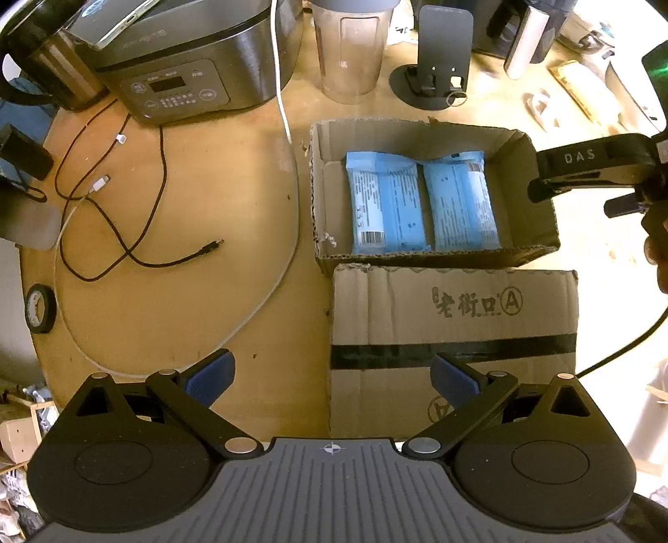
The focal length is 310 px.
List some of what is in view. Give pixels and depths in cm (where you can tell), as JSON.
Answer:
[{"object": "black phone stand", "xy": [439, 62], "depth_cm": 26.7}, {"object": "open cardboard box", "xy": [530, 175]}, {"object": "kettle", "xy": [45, 66]}, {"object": "rice cooker", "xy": [183, 62], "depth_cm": 20.7}, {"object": "shaker cup", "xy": [351, 50], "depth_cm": 24.9}, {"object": "tape roll", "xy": [39, 310]}]

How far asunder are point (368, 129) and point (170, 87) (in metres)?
0.205

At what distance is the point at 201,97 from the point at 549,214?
369 millimetres

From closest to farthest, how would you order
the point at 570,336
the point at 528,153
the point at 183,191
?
the point at 570,336
the point at 528,153
the point at 183,191

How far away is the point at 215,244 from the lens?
1.007ft

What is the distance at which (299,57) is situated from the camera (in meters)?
0.355

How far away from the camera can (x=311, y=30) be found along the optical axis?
0.363 meters

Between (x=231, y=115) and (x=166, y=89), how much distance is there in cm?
11.0

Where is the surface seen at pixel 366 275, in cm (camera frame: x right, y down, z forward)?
(2.5, -0.4, 22.2)

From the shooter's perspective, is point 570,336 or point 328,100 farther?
point 328,100

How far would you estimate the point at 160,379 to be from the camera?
0.084 m

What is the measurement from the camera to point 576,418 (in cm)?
5.6

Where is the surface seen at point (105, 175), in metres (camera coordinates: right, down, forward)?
(-0.316, -0.148, 0.330)

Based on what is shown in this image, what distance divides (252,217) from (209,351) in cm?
14.8

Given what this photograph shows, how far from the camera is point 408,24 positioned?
1.091 ft

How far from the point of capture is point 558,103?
32.5 centimetres

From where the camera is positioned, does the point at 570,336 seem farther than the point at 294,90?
No

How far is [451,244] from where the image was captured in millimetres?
290
